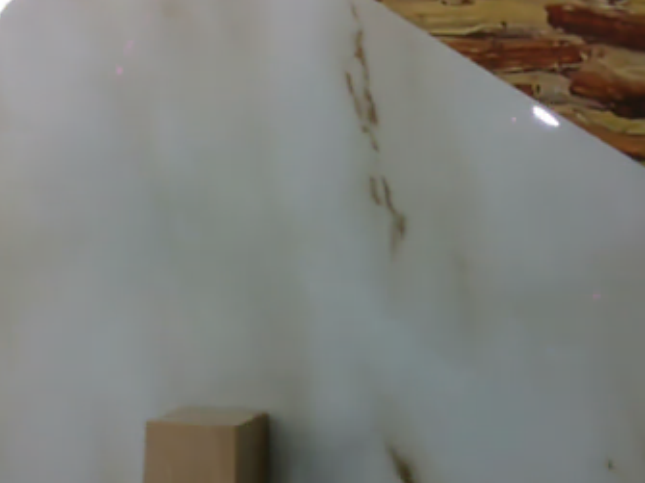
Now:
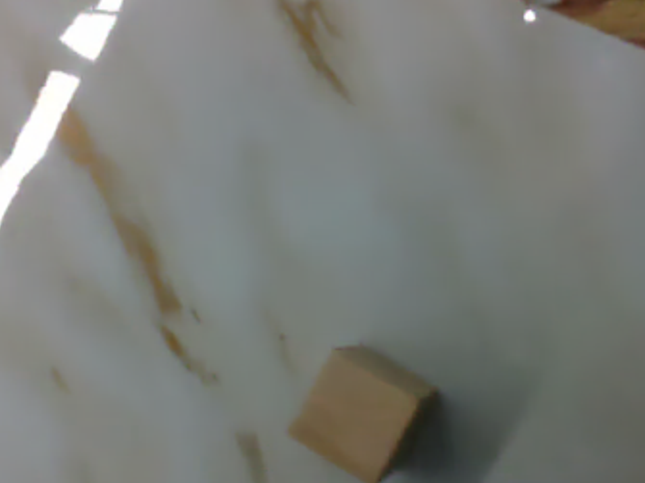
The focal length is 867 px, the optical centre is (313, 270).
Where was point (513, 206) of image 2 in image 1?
[199, 99]
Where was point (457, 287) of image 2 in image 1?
[142, 166]
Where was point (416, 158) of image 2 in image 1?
[125, 44]
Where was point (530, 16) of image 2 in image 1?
out of view
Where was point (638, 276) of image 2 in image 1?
[292, 174]
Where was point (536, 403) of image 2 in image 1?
[191, 279]
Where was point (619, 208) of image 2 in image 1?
[286, 112]
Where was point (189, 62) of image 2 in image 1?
out of view
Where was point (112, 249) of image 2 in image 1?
out of view
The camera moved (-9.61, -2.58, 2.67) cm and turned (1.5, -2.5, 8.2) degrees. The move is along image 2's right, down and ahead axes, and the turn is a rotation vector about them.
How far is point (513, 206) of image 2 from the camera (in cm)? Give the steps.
In image 1: (199, 99)
Lens distortion: small
With the camera's turn undone = (199, 99) rotated by (-1.5, 2.5, -8.2) degrees = (216, 138)
Shift in x = 216 - 513 = -297 px
Pixels from centre = 216 - 313 = -97 px
Depth = (focal length · move right - pixels from centre · move ahead) / shift = (867 · (-9.61) - (-97) · 2.67) / (-297) = (-8331.87 - (-258.99)) / (-297) = -8072.88 / (-297) = 27.2 cm
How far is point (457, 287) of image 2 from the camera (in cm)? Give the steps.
In image 1: (142, 166)
Lens distortion: small
With the camera's turn undone = (142, 166) rotated by (-1.5, 2.5, -8.2) degrees = (170, 212)
Shift in x = 170 - 457 = -287 px
Pixels from centre = 170 - 313 = -143 px
Depth = (focal length · move right - pixels from centre · move ahead) / shift = (867 · (-9.61) - (-143) · 2.67) / (-287) = (-8331.87 - (-381.81)) / (-287) = -7950.06 / (-287) = 27.7 cm
